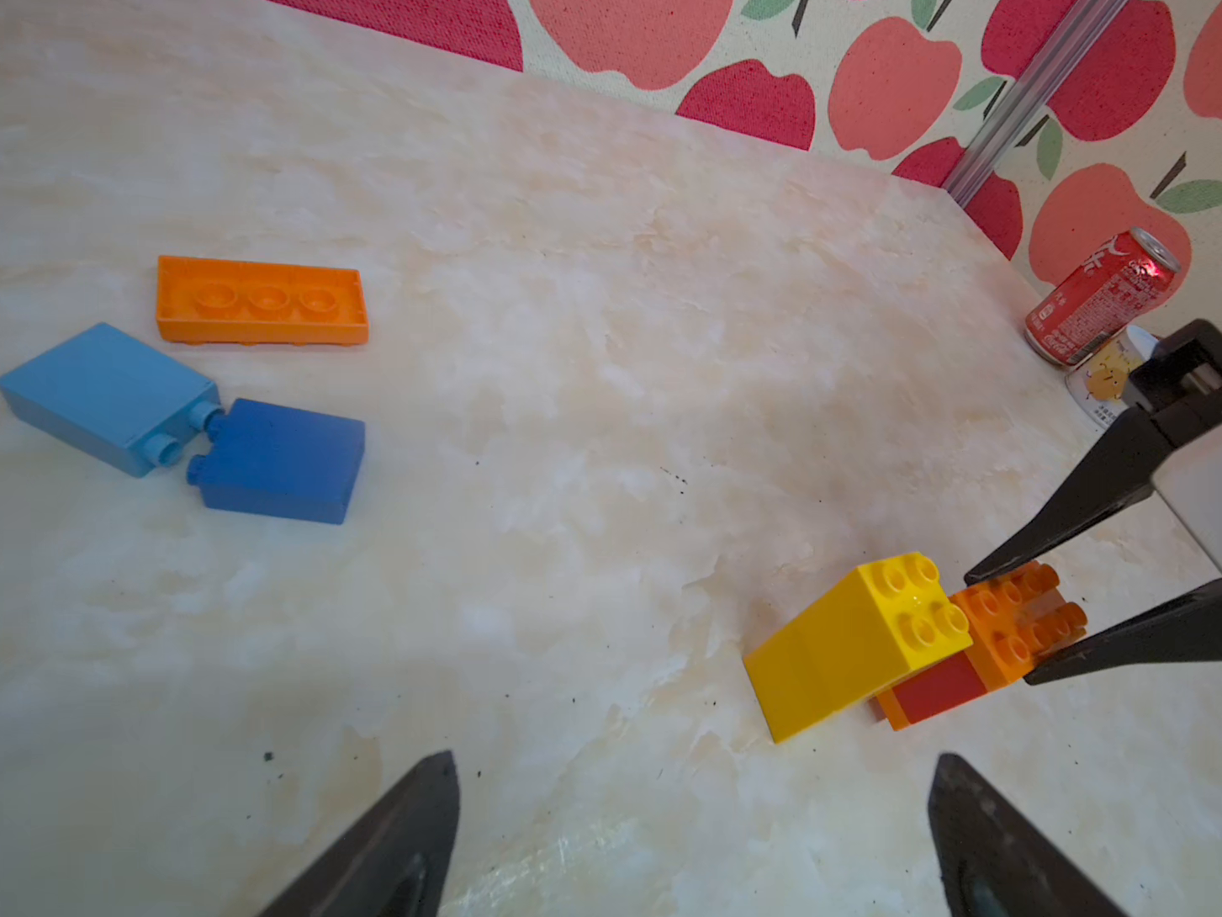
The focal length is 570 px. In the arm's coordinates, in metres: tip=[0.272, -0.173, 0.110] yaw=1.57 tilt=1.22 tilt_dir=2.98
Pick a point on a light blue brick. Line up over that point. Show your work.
Light blue brick: pixel (104, 394)
Going straight down, the gripper lands at: (550, 865)
Offset right in the picture ≈ -0.158 m
Offset up in the picture ≈ 0.101 m
Picture right, in the arm's axes = (cos(yaw), sin(yaw)) = (cos(1.57), sin(1.57)) = (0.001, 1.000)
Picture up, in the arm's axes = (-sin(yaw), cos(yaw)) = (-1.000, 0.001)
Move = offset right × picture right + offset up × picture up = -0.158 × (0.001, 1.000) + 0.101 × (-1.000, 0.001) = (-0.101, -0.158) m
Goal = tip + move = (0.272, -0.173) + (-0.101, -0.158) = (0.171, -0.331) m
Distance to move = √((-0.101)² + (-0.158)²) = 0.188 m
Lined up before the move (within 0.02 m)? 0.188 ≥ 0.02, so no
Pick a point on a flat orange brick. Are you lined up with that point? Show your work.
Flat orange brick: pixel (260, 302)
Going straight down, the gripper lands at: (550, 865)
Offset right in the picture ≈ -0.142 m
Offset up in the picture ≈ 0.158 m
Picture right, in the arm's axes = (cos(yaw), sin(yaw)) = (cos(1.57), sin(1.57)) = (0.001, 1.000)
Picture up, in the arm's axes = (-sin(yaw), cos(yaw)) = (-1.000, 0.001)
Move = offset right × picture right + offset up × picture up = -0.142 × (0.001, 1.000) + 0.158 × (-1.000, 0.001) = (-0.158, -0.142) m
Goal = tip + move = (0.272, -0.173) + (-0.158, -0.142) = (0.114, -0.315) m
Distance to move = √((-0.158)² + (-0.142)²) = 0.212 m
Lined up (within 0.02 m)? 0.212 ≥ 0.02, so no
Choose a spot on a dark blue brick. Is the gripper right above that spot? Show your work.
Dark blue brick: pixel (281, 462)
Going straight down, the gripper lands at: (550, 865)
Offset right in the picture ≈ -0.108 m
Offset up in the picture ≈ 0.094 m
Picture right, in the arm's axes = (cos(yaw), sin(yaw)) = (cos(1.57), sin(1.57)) = (0.001, 1.000)
Picture up, in the arm's axes = (-sin(yaw), cos(yaw)) = (-1.000, 0.001)
Move = offset right × picture right + offset up × picture up = -0.108 × (0.001, 1.000) + 0.094 × (-1.000, 0.001) = (-0.094, -0.108) m
Goal = tip + move = (0.272, -0.173) + (-0.094, -0.108) = (0.178, -0.281) m
Distance to move = √((-0.094)² + (-0.108)²) = 0.143 m
Lined up (within 0.02 m)? 0.143 ≥ 0.02, so no
